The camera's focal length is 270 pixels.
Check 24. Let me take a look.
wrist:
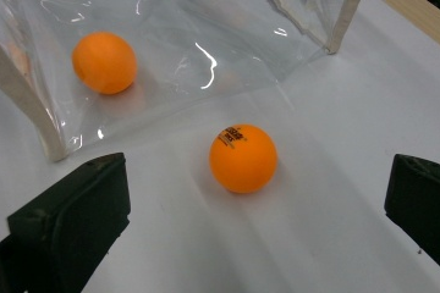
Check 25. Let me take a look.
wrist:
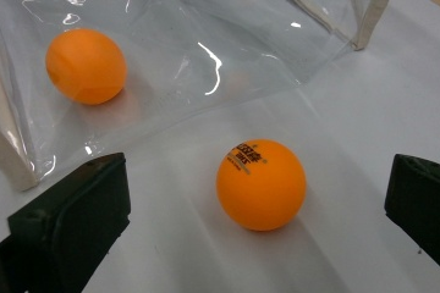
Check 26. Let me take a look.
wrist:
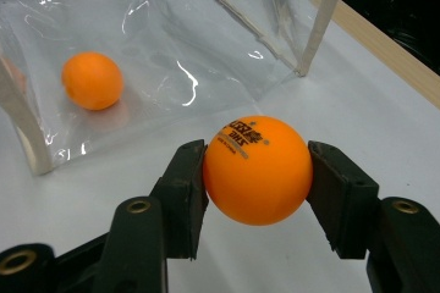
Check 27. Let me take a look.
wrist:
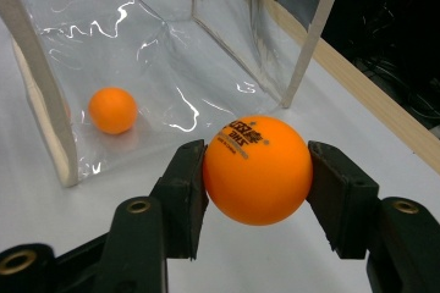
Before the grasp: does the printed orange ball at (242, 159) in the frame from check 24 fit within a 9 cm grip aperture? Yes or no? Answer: yes
